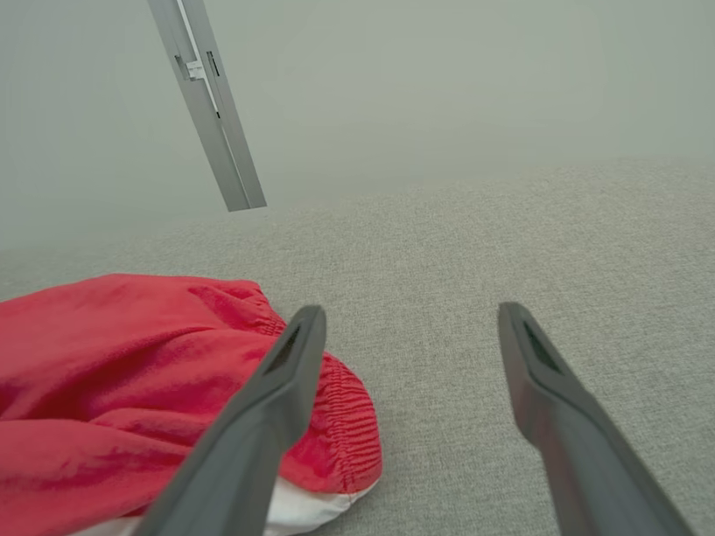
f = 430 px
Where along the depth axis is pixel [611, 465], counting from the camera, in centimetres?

6.2 centimeters

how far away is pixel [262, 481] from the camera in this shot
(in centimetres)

7.1 centimeters

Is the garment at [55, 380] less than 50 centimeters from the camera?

yes

